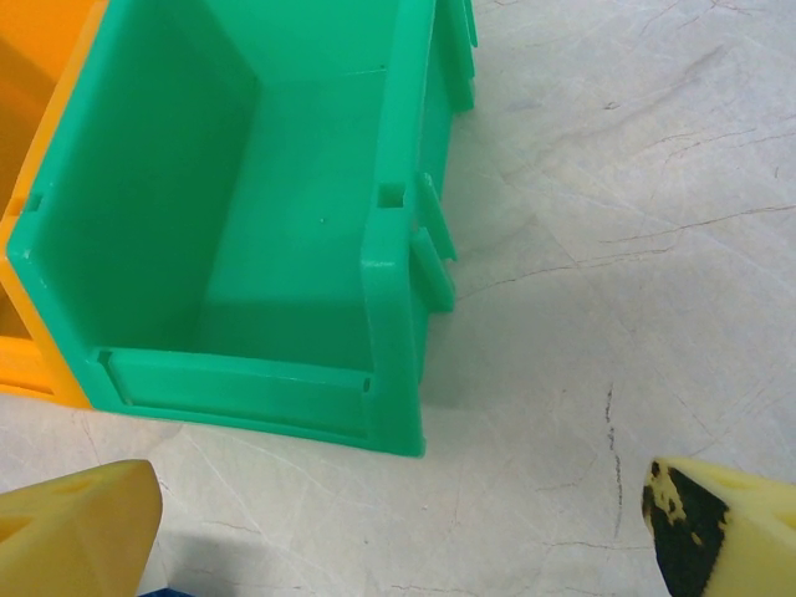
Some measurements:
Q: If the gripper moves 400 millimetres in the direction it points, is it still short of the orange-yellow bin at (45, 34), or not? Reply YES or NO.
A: NO
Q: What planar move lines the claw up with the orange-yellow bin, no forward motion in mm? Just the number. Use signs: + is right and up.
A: -167, 84
